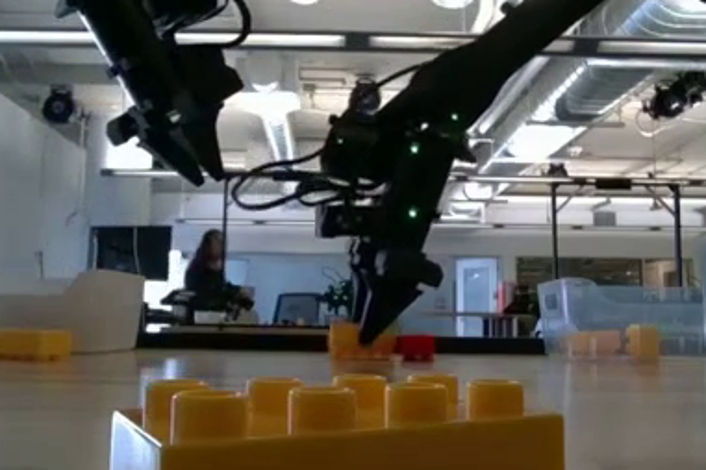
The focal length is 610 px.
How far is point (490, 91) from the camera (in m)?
0.588
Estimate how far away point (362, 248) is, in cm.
65.0
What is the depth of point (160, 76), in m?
0.593
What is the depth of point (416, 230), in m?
0.593
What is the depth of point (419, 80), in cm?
58.4
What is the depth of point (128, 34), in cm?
57.3
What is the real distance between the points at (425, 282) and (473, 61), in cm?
21.4
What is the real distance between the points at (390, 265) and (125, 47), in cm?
32.8
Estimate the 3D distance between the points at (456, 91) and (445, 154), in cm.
6.0
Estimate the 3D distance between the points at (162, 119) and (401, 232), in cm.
28.7
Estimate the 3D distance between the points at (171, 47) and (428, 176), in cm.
28.8
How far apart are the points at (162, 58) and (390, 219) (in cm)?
27.4
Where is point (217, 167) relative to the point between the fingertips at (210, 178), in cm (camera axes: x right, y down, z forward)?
1.2, -0.9, -2.2
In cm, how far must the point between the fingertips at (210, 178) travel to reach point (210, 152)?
4.2
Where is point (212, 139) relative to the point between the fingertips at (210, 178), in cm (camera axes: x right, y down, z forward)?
0.9, -3.6, -3.5
